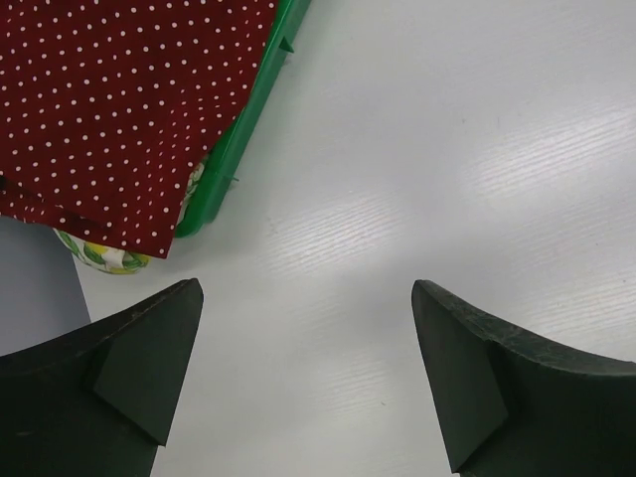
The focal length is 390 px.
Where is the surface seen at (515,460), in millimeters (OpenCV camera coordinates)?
(38, 43, 76)

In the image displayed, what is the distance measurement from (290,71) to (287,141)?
0.212 feet

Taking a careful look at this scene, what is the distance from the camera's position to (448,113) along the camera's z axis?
0.328m

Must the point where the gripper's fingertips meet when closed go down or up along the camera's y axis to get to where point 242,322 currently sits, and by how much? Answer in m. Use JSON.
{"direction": "down", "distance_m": 0.056}

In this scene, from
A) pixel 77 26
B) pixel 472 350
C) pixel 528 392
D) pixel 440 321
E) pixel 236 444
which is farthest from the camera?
pixel 236 444

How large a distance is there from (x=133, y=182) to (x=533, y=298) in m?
0.323

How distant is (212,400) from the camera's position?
360 mm

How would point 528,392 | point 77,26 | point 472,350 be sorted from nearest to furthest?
point 528,392 < point 472,350 < point 77,26

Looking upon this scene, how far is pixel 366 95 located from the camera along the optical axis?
1.116ft

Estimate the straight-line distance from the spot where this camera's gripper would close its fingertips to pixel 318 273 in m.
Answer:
0.196

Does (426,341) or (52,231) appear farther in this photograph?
(52,231)

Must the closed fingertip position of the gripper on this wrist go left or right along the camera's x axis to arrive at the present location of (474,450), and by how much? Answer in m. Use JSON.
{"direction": "right", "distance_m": 0.042}

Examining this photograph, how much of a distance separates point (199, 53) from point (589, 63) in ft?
1.013

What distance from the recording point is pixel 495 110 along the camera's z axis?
321mm

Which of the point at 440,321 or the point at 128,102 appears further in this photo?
the point at 128,102

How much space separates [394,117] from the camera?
0.335 meters

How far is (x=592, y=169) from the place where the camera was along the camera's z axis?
1.008 feet

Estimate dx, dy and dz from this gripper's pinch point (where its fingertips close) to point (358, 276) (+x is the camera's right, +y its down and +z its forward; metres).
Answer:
(0.038, 0.012, 0.189)

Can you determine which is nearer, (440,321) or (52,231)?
(440,321)

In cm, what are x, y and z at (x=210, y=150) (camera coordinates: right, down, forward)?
(-8.4, -7.1, 29.6)

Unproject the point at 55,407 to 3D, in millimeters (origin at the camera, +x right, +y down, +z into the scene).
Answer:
(-47, 29, 69)

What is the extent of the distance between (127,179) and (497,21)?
32.3 cm

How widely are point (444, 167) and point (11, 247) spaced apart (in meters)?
0.385

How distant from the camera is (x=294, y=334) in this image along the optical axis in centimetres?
34.8

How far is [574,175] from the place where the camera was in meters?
0.310

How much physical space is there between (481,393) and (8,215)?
1.093 ft

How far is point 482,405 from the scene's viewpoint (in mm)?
87
